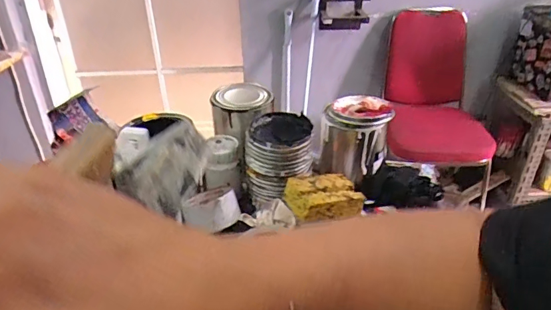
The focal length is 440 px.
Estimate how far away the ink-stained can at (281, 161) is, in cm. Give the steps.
Edges: (278, 111), (278, 198)
Actual size ≈ 13.9 cm
Apparent size = 198 - 111 = 87 px
Distance = focal length · actual size / apparent size = 440 · 13.9 / 87 = 70.3 cm
